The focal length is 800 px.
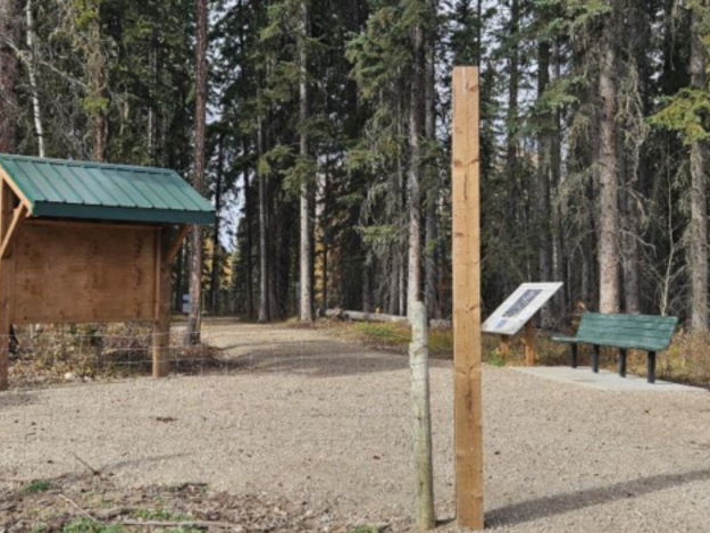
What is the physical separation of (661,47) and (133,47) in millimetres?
15672

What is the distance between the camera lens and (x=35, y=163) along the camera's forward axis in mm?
10263

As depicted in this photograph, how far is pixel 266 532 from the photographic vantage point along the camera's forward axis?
4.53 meters

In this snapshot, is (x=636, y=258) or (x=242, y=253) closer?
(x=636, y=258)

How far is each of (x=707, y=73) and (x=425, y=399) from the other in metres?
16.1

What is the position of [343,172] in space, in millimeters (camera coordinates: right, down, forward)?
(-437, -3550, 30295)

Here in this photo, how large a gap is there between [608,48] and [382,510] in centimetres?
1456

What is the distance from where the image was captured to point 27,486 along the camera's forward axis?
529 cm

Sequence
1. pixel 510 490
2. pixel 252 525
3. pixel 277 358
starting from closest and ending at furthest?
pixel 252 525 → pixel 510 490 → pixel 277 358

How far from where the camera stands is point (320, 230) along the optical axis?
35.8m

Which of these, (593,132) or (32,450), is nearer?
(32,450)

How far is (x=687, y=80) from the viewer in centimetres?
2170

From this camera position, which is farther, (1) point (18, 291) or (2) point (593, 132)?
(2) point (593, 132)

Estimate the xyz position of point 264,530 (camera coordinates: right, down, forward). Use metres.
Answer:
(-0.52, 1.50, 4.58)

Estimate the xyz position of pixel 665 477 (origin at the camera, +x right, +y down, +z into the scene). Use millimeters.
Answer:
(2309, 1575, 6049)

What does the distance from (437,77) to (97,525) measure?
24.1 meters

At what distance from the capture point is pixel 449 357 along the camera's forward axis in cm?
1631

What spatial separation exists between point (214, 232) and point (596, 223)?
74.7 ft

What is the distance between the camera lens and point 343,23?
93.2ft

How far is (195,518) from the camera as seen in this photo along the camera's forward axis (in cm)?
470

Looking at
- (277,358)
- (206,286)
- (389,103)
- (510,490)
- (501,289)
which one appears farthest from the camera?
(206,286)

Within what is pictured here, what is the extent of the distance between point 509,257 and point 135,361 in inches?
590

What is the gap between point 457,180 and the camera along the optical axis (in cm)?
467
